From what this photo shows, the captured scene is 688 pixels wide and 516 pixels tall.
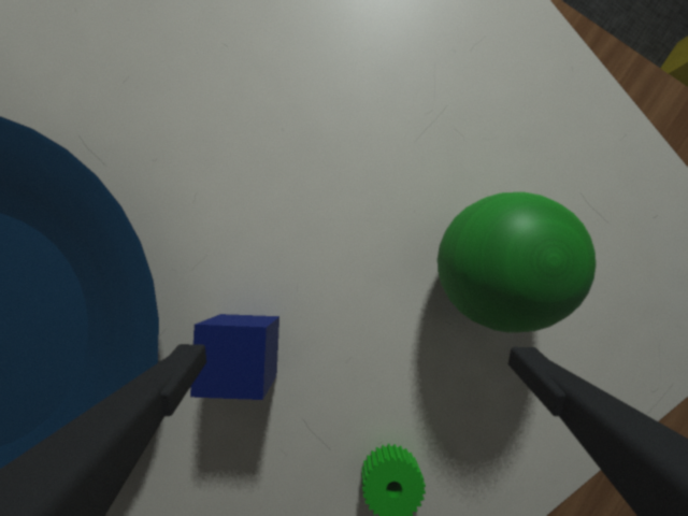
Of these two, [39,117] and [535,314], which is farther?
[39,117]

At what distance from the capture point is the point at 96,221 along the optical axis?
17.3 cm

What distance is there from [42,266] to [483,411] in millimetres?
264

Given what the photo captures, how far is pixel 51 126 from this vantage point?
0.625 ft

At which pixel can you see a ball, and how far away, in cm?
(516,262), 12.7 cm

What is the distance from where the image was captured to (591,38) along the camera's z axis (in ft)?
0.64

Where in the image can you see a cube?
[237,356]

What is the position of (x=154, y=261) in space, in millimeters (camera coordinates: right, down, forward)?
(-110, 2, 189)

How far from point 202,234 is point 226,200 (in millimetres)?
24

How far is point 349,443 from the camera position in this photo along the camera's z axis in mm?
187

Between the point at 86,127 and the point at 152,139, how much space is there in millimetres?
39

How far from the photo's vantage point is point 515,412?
18.9cm

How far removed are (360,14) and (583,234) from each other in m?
0.17

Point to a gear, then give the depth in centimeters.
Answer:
(386, 471), 17.4 centimeters

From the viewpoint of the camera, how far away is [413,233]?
0.627ft

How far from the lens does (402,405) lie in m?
0.19

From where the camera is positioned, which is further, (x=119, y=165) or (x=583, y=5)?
(x=583, y=5)

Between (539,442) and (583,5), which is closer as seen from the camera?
(539,442)

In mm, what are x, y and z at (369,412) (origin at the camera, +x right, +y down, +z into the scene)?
(15, 89, 188)

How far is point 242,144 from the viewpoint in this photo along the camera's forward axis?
191mm
